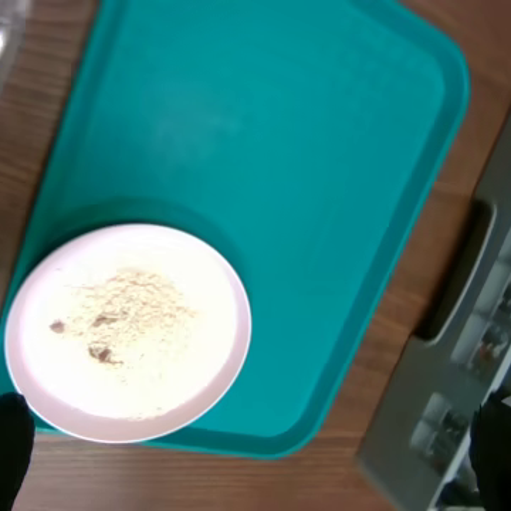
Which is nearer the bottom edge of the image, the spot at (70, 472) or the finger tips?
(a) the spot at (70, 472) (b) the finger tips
a
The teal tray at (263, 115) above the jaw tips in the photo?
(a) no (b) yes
b
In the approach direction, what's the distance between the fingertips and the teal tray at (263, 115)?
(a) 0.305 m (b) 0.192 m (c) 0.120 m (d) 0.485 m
a
